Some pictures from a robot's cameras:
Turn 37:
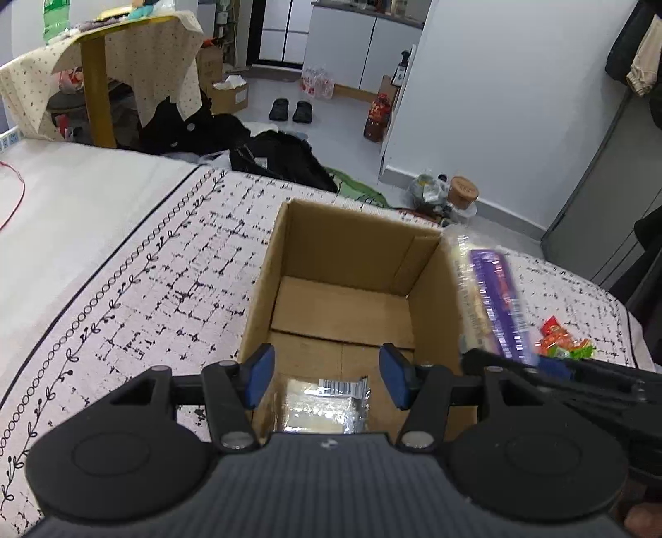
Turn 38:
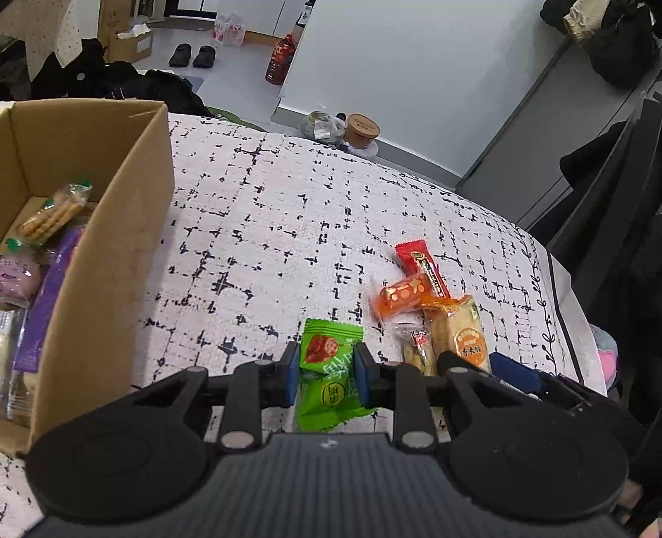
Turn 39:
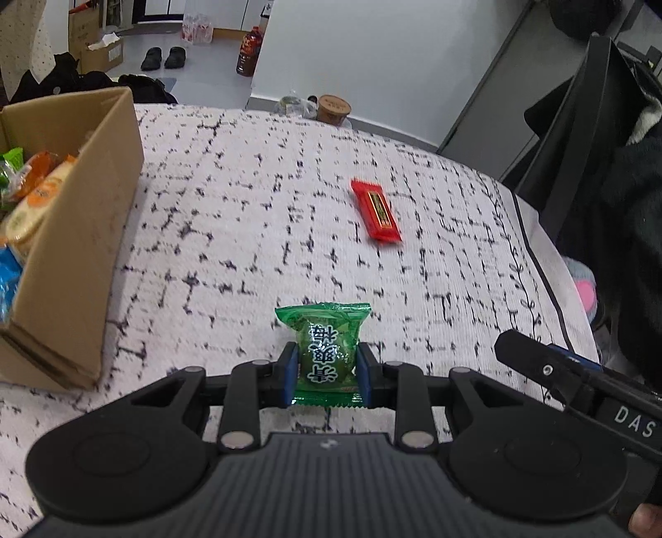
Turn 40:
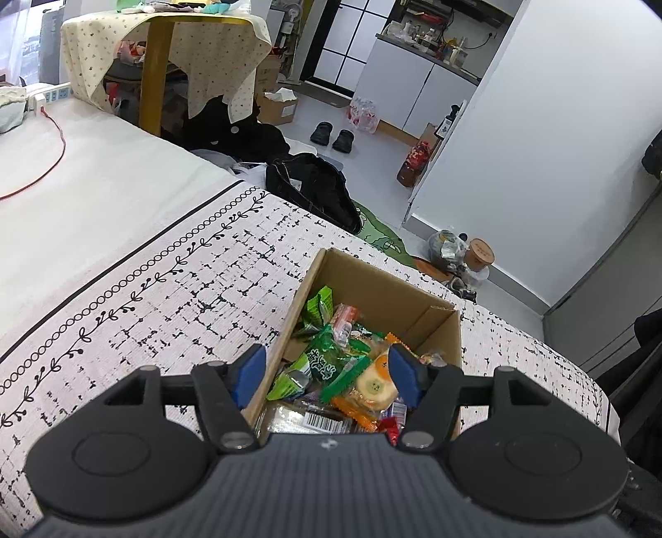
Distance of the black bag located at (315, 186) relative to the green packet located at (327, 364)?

35.8 in

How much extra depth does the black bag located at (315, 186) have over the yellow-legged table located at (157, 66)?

17.6 in

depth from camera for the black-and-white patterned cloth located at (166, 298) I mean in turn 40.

12.1 in

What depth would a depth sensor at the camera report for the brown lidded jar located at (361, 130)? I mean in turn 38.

42.4 in

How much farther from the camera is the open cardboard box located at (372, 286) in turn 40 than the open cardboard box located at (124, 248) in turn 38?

7.1 in

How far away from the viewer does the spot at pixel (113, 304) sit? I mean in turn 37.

10.7 in

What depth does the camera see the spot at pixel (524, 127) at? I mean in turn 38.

38.3 in

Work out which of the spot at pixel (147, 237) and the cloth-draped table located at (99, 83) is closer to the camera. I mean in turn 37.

The spot at pixel (147, 237)

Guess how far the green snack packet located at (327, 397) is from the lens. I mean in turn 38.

5.3 in

